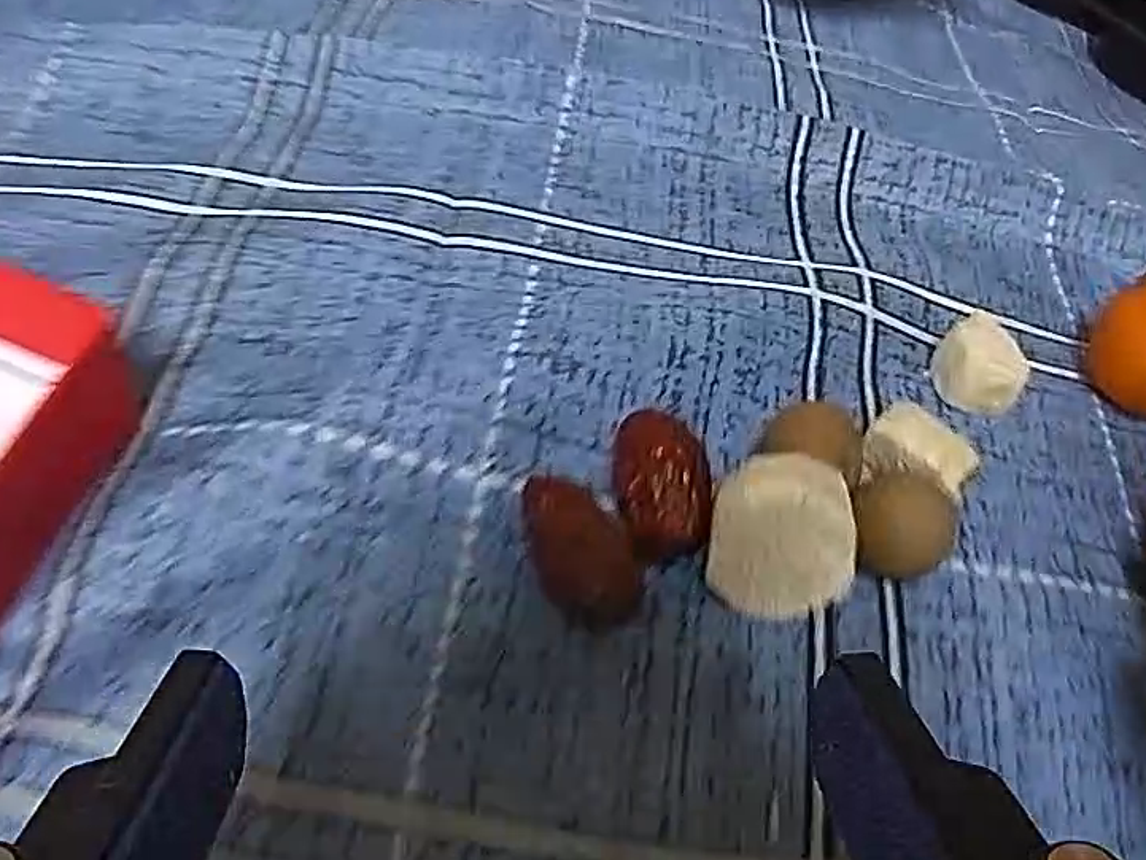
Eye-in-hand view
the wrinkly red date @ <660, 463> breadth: 2 cm
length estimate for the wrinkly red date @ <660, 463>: 3 cm
